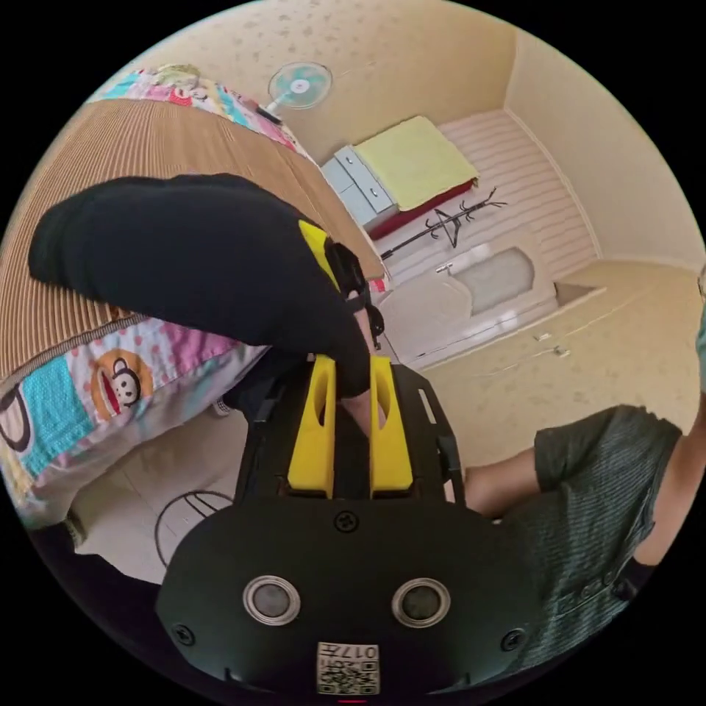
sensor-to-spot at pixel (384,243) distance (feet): 8
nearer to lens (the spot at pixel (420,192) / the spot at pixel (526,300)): spot at pixel (420,192)
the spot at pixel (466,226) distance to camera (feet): 7
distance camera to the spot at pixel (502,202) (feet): 6
